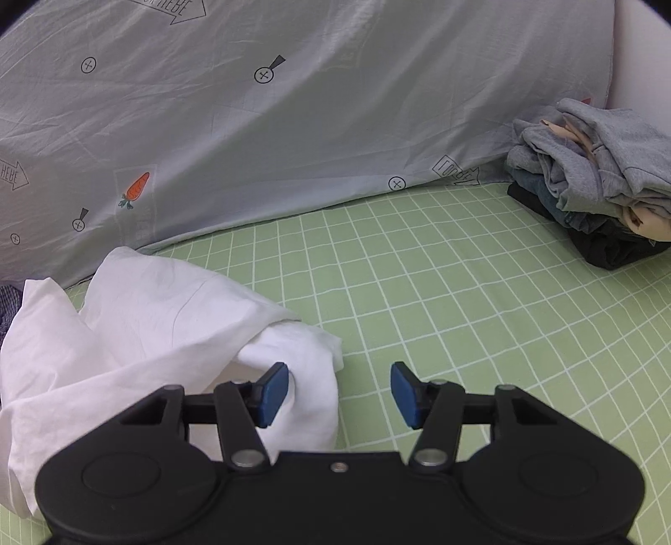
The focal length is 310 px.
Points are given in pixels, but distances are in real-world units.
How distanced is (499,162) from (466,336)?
1.277 feet

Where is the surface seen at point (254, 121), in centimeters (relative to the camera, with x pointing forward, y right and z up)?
(41.1, -13.3, 25.6)

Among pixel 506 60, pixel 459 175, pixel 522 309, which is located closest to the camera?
pixel 522 309

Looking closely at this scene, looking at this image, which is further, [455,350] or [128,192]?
[128,192]

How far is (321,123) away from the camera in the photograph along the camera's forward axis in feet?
1.447

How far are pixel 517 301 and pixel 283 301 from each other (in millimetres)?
279

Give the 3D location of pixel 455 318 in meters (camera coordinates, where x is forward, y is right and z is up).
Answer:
(0.323, 0.122, -0.030)

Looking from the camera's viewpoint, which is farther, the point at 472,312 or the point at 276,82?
the point at 276,82

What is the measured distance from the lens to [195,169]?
433mm

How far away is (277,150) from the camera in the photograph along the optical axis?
1.493 ft

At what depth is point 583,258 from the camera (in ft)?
1.197

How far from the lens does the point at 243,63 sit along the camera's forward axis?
348 mm

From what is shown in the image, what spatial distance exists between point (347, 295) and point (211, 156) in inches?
12.14

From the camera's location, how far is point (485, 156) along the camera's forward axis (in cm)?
48.5

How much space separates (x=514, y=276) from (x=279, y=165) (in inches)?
15.29

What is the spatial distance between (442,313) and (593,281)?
0.787 ft

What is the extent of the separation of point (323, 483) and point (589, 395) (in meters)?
0.316

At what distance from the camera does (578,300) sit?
0.313 metres

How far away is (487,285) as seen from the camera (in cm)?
35.1

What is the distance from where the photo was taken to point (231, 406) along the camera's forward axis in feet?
0.253

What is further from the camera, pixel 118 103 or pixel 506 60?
pixel 506 60

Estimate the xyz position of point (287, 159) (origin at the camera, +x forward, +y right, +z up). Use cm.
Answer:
(47.1, -8.8, 21.4)

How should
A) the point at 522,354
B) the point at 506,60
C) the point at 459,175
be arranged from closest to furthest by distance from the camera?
the point at 522,354 < the point at 506,60 < the point at 459,175
